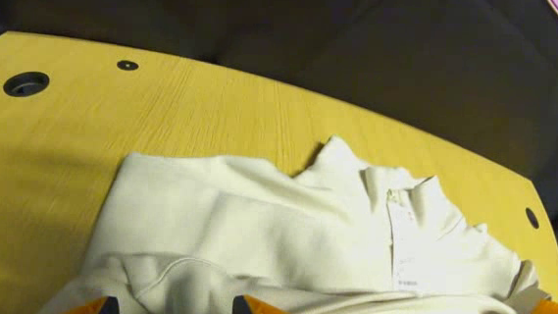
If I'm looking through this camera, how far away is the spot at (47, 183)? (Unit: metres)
0.181 metres
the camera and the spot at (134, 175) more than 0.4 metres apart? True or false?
False
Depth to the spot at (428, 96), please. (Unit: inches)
15.8 inches
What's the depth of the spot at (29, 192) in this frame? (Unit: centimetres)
16.9 centimetres
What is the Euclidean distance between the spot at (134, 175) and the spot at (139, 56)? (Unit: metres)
0.230 metres
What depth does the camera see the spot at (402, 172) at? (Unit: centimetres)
33.8 centimetres
